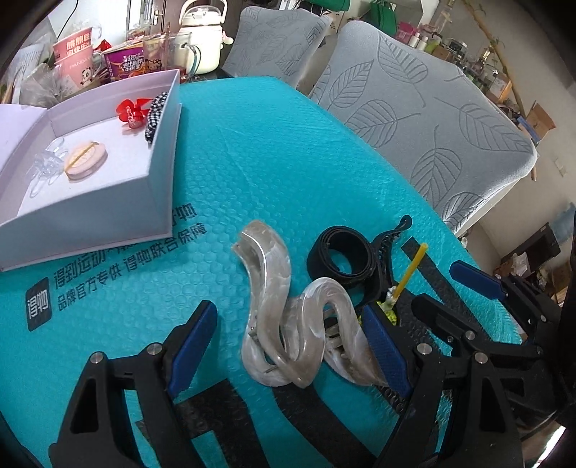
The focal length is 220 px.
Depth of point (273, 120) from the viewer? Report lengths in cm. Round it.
25 centimeters
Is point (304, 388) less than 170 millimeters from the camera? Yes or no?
yes
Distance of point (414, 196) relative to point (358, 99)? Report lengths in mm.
253 millimeters
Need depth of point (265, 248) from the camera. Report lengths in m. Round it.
0.12 meters
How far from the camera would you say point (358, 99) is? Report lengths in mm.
345 millimeters
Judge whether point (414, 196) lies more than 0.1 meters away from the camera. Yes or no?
yes
